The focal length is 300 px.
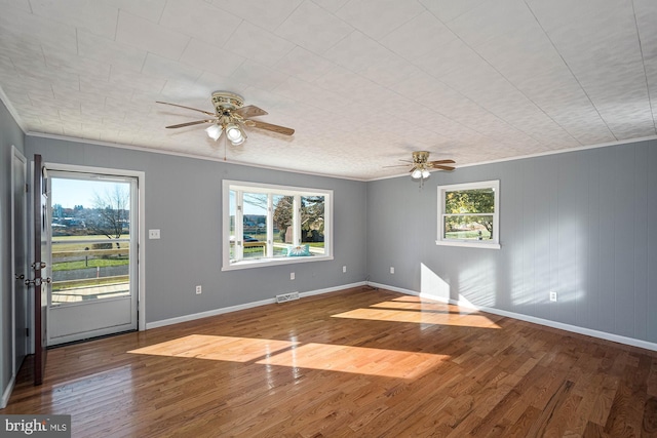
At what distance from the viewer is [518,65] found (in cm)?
189

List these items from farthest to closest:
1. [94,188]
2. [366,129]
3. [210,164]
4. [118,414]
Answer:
[210,164] → [94,188] → [366,129] → [118,414]

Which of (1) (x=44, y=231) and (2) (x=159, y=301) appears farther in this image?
(2) (x=159, y=301)

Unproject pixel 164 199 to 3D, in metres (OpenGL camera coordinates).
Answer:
(-2.29, 0.27, -4.20)

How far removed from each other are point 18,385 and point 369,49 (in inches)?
155

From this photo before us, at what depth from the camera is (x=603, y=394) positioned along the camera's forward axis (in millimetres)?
2551

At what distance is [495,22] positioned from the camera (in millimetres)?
1494

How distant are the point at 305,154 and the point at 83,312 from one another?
3.46m

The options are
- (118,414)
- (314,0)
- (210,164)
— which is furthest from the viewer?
(210,164)

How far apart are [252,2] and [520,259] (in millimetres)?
4761

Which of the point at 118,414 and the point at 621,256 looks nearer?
the point at 118,414

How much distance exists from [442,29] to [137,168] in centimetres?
398

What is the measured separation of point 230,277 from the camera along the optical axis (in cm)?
482

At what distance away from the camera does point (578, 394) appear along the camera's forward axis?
101 inches

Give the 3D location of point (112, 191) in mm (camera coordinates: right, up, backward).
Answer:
(-2809, 360, -3914)

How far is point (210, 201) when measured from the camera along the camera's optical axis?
182 inches

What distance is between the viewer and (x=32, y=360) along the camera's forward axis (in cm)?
317

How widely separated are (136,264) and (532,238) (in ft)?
18.2

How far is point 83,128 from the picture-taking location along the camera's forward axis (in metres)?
3.19

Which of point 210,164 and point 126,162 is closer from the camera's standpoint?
point 126,162

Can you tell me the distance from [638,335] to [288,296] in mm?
4762

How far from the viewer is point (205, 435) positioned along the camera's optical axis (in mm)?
2061

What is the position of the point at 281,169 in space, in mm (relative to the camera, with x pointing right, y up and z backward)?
(-844, 890, -5438)
